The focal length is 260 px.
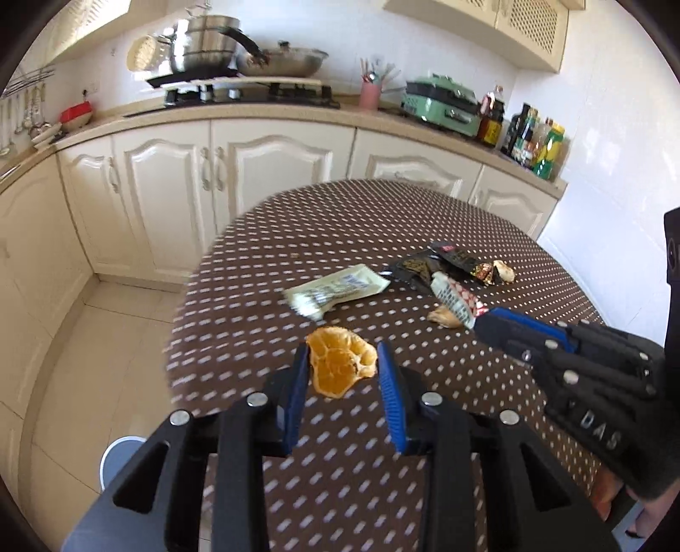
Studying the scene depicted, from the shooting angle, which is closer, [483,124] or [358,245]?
[358,245]

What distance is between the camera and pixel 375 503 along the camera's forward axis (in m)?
0.100

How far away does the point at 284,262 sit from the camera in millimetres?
230

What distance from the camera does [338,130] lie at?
0.611m

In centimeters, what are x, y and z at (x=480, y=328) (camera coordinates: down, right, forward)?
(2.4, 7.4, 12.3)

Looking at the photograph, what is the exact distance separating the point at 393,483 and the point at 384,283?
15.4cm

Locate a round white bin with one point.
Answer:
[116,460]

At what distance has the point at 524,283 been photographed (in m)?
0.283

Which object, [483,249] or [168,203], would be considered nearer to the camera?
[483,249]

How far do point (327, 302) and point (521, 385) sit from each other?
6.99 inches

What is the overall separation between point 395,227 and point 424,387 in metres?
0.253

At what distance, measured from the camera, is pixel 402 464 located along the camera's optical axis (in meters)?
0.119

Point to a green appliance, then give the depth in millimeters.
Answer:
(442, 104), 647 millimeters

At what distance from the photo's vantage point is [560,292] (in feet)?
0.956

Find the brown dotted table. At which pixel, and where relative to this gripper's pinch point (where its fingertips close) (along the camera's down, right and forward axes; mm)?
(382, 221), offset (-112, 51, 188)

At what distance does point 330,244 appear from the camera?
0.260 m

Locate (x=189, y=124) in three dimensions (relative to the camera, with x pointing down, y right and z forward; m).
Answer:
(-0.454, -0.435, 0.550)

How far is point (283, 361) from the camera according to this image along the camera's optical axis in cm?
15.8

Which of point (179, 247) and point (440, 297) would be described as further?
point (179, 247)

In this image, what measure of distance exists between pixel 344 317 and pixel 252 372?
7.9 centimetres
